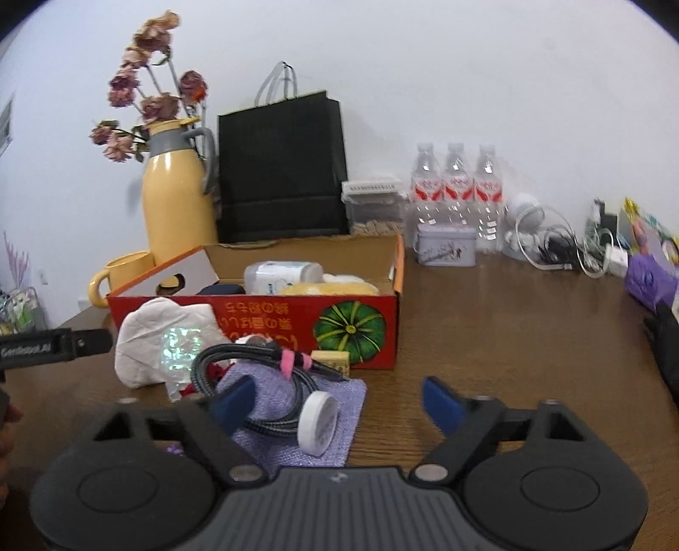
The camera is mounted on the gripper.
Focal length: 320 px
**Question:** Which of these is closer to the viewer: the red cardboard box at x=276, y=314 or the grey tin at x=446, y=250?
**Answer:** red cardboard box

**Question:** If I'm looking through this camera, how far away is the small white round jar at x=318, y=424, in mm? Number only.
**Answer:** 169

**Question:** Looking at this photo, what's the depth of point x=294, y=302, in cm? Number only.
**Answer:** 25

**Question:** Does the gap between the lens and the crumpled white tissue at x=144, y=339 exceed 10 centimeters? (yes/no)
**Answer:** yes

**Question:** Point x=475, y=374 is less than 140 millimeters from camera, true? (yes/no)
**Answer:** no

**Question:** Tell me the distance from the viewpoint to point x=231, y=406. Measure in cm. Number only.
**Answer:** 11

